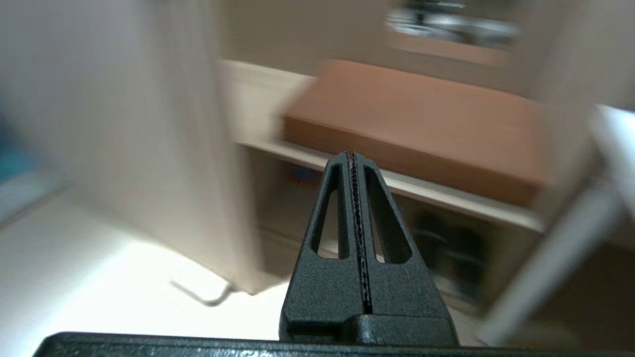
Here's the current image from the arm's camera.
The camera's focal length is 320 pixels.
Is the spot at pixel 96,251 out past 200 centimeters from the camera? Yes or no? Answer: No.
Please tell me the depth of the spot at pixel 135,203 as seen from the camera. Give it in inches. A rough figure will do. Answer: 40 inches.
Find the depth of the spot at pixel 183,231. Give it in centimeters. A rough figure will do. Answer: 95 centimeters.
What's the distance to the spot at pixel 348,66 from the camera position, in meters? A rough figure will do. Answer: 1.04 meters.
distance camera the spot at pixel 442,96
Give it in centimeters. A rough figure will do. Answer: 91 centimeters.
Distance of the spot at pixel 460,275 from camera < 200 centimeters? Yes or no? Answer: Yes.
